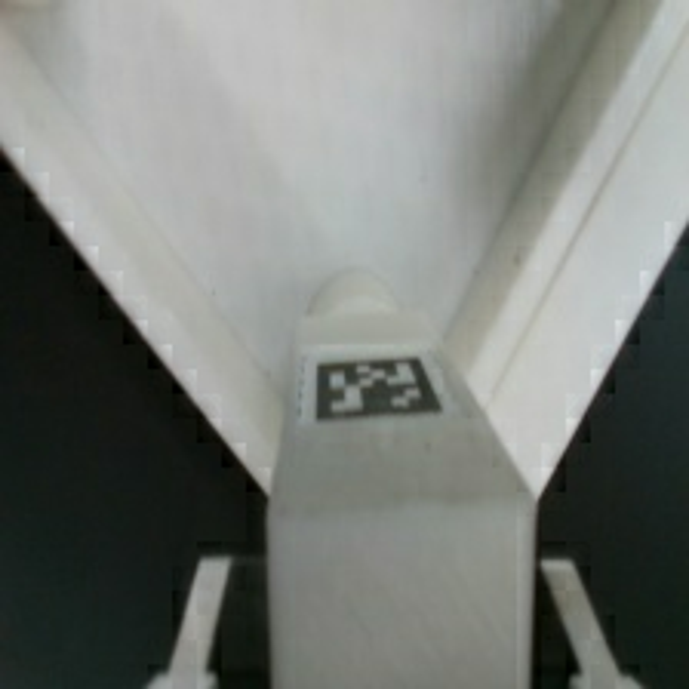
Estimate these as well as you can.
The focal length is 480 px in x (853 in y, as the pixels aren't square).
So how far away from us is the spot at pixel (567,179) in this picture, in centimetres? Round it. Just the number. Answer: 13
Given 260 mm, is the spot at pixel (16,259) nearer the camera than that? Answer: yep
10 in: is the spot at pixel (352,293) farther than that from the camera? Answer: nope
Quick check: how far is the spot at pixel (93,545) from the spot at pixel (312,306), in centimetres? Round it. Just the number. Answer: 8
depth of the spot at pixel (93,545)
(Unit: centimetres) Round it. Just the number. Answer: 16
